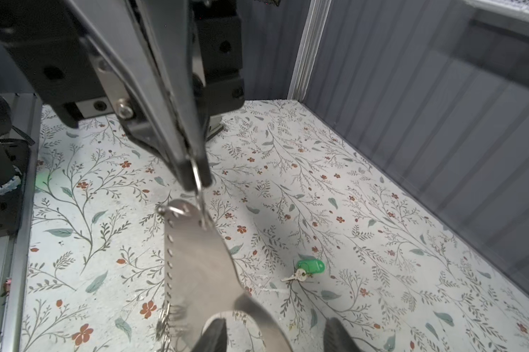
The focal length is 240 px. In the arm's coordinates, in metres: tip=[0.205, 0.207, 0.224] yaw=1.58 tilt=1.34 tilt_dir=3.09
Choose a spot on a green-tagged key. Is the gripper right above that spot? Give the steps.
Green-tagged key: pixel (309, 265)
Spot straight below the gripper: below the image
Gap right in the image ~ 0.107 m
Gap up in the image ~ 0.183 m
Image right, in the arm's axes = (cos(yaw), sin(yaw)) = (cos(1.58), sin(1.58)) = (-0.009, 1.000)
Image up, in the arm's axes = (-sin(yaw), cos(yaw)) = (-1.000, -0.009)
Move = gap right * image right + gap up * image up = 0.107 * (-0.009, 1.000) + 0.183 * (-1.000, -0.009) = (-0.184, 0.105) m
Goal = tip + move = (0.205, 0.207) + (-0.184, 0.105) = (0.021, 0.312) m
Distance to move = sqrt((-0.184)**2 + 0.105**2) = 0.212 m
Lined up (within 0.02 m)? 0.212 >= 0.02, so no
